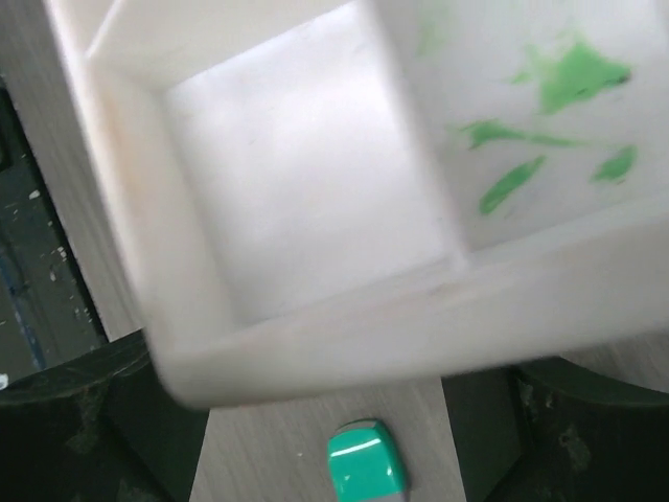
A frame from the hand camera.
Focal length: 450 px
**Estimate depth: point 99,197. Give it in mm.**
355 millimetres

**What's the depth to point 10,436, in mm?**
52 millimetres

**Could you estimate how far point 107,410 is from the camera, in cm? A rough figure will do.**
7 centimetres

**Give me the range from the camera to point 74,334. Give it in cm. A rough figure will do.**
36 centimetres

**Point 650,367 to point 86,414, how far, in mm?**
296 millimetres

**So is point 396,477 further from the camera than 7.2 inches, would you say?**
yes

